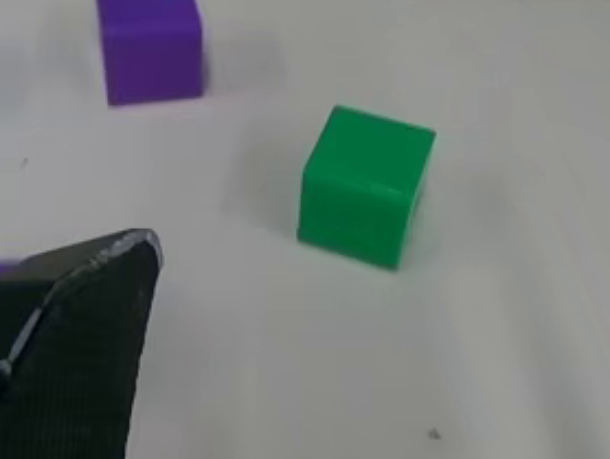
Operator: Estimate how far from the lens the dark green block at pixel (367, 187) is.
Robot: 0.208 m from the camera.
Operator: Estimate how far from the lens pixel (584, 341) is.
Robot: 0.213 m from the camera.
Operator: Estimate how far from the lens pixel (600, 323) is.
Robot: 0.217 m from the camera.
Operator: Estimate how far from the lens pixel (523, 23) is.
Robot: 0.309 m from the camera.
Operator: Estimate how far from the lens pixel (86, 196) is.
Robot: 0.236 m from the camera.
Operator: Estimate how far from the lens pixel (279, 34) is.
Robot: 0.294 m from the camera.
